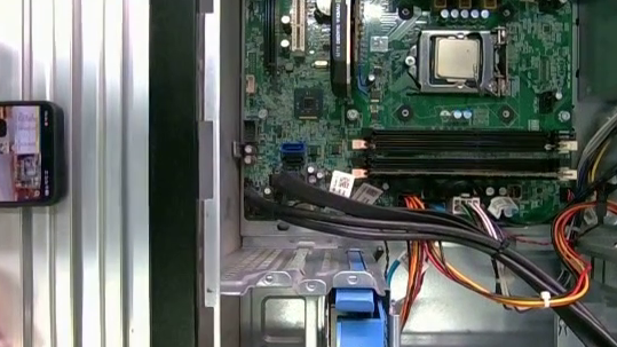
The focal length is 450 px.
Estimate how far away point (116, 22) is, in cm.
35.1
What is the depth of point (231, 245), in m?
0.314
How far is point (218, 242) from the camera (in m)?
0.186
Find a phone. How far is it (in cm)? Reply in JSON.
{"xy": [16, 136], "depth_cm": 33.9}
